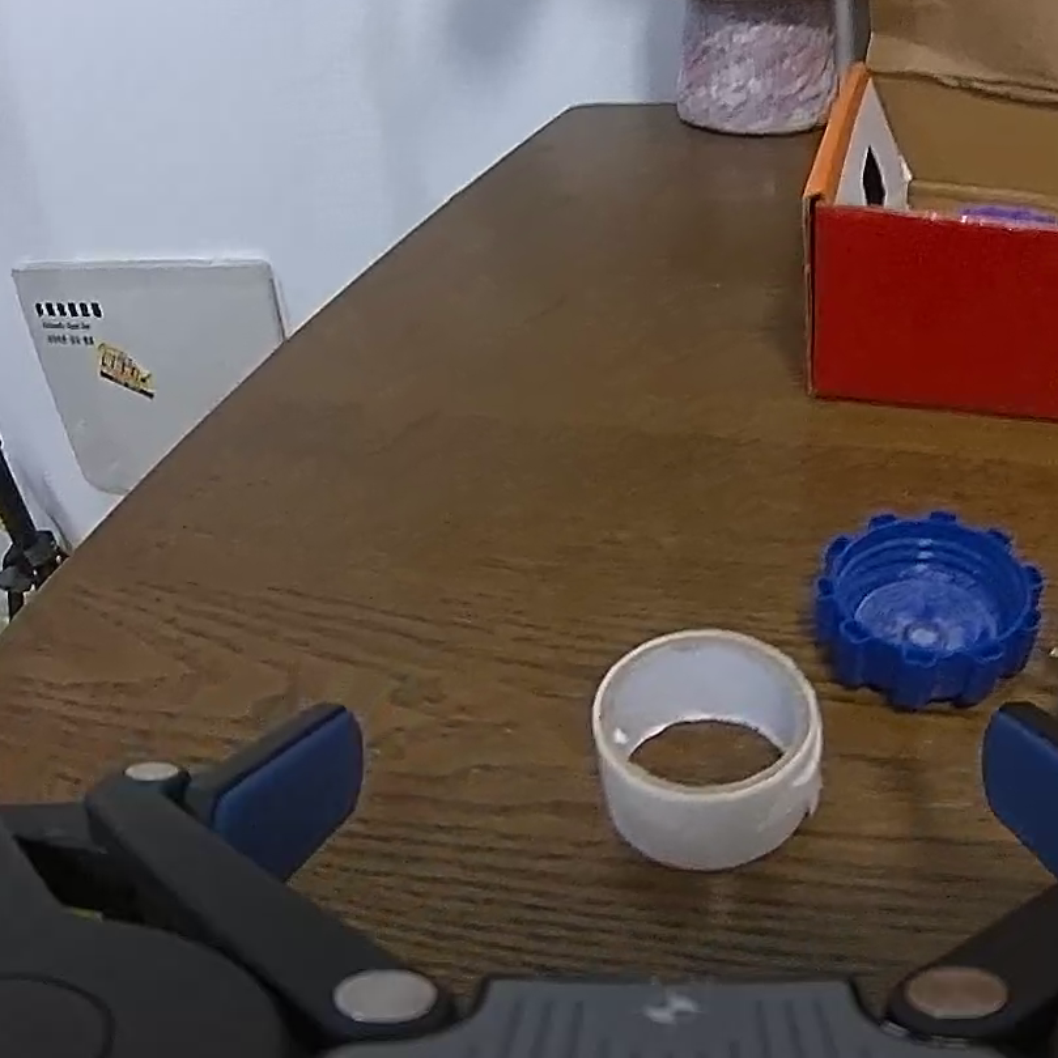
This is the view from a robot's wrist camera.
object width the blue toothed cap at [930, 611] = 5.2 cm
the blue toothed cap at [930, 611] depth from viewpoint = 23.2 cm
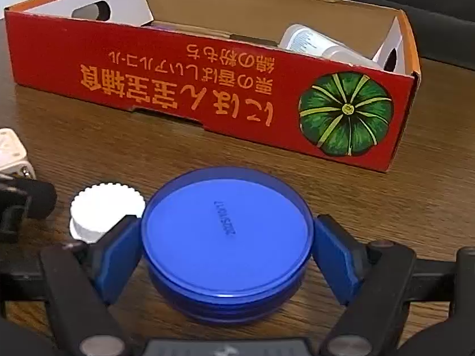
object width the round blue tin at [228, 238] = 5.6 cm
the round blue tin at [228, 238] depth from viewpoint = 13.7 cm
